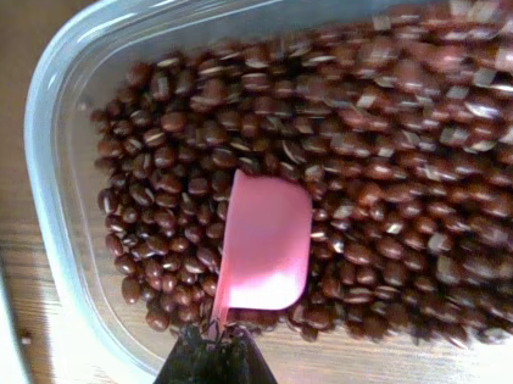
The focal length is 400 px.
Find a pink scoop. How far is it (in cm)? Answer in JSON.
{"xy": [271, 209], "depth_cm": 11.4}
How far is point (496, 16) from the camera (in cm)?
8.8
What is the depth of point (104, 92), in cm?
11.8
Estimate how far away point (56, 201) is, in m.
0.120
